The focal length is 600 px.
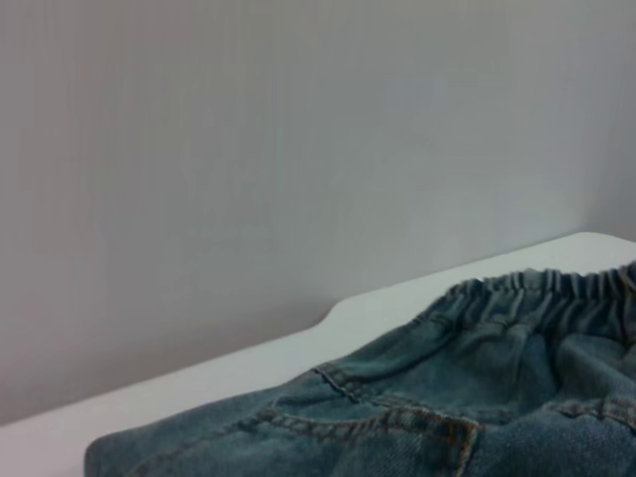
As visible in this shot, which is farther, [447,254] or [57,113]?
[447,254]

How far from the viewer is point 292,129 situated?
399mm

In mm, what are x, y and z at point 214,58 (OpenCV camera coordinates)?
(-56, -105, 349)

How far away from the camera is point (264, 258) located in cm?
41.7

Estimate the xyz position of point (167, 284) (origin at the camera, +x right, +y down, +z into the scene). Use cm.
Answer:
(-8.9, 2.7, 37.5)

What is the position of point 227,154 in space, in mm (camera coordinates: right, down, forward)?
(-52, -54, 373)

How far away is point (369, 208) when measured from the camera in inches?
18.40

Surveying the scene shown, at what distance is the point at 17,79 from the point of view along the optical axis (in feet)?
0.952

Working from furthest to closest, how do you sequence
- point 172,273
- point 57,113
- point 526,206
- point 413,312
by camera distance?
point 526,206 → point 413,312 → point 172,273 → point 57,113

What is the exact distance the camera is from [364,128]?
17.30 inches

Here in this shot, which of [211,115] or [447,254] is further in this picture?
[447,254]

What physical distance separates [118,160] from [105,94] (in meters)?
0.035

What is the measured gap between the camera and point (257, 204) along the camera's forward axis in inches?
15.73

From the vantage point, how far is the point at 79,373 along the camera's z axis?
35.8 cm

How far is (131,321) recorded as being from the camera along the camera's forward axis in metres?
0.368

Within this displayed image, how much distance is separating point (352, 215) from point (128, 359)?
0.622ft

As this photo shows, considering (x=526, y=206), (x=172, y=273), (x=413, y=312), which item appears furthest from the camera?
(x=526, y=206)

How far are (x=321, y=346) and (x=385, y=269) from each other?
117 mm

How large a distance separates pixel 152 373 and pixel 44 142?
16.1 centimetres

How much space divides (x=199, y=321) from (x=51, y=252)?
0.356ft

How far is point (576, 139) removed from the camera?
2.066 feet

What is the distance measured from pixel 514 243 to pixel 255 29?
373mm
